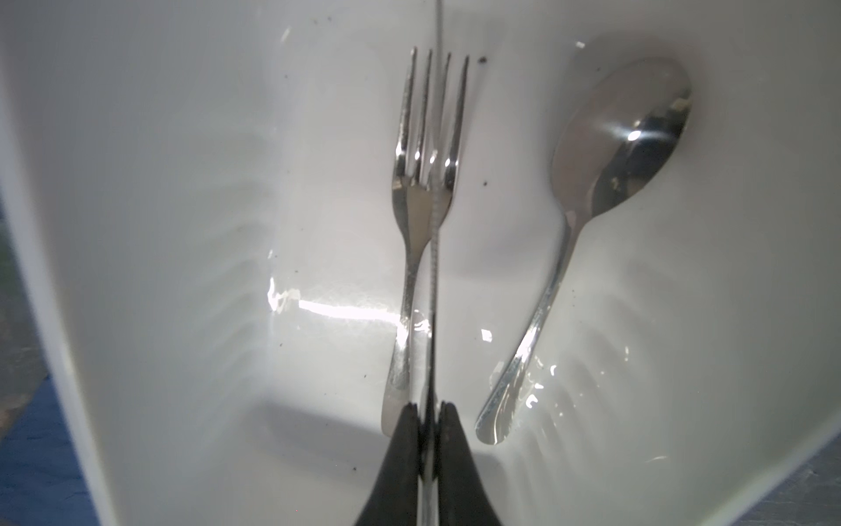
How far must the end effector travel sideways and vertically to aim directly at the silver spoon seen at (623, 132) in meters? Answer in JSON. Use signs: + is right and up. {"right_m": 0.059, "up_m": 0.078}
Is the fingertip distance to the long thin silver knife seen at (435, 274) shorter than 0.02 metres? Answer in JSON. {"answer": false}
What forward distance along the gripper's pointing direction separates the fingertips from the silver fork seen at (417, 218) in meters? Answer in JSON. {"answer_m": 0.044}
Looking at this photo, what's the depth of the silver spoon seen at (623, 132) in meters? Answer in JSON. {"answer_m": 0.086}
Sideways and up-down adjustment to point the claw at the silver fork seen at (417, 218) in meters? Answer in JSON. Count right and up as positive. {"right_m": -0.001, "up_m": 0.048}
